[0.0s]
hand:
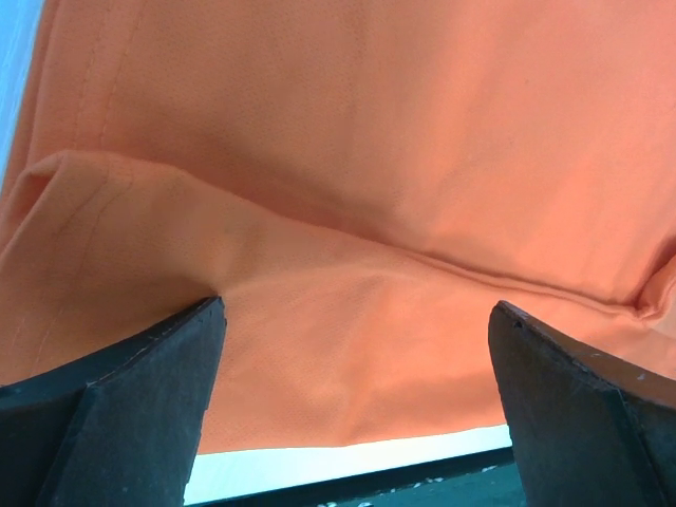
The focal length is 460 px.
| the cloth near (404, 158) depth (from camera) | 0.158 m |
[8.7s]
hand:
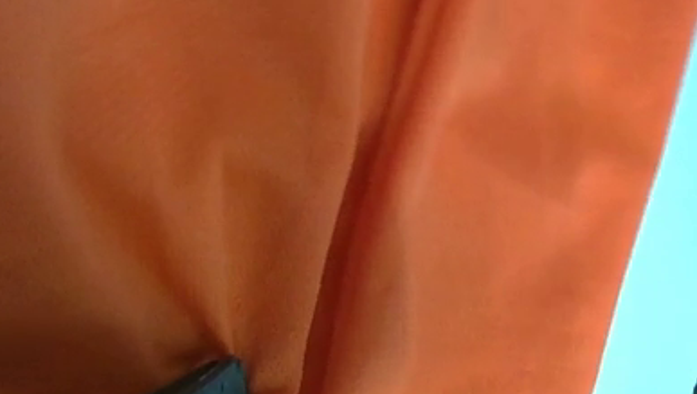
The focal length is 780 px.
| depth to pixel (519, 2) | 0.175 m |
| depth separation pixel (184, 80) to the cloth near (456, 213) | 0.039 m |
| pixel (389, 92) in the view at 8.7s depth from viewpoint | 0.160 m |
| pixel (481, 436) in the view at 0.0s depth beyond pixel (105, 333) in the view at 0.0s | 0.181 m |
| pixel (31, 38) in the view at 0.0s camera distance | 0.098 m |
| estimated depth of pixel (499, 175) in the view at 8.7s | 0.178 m |
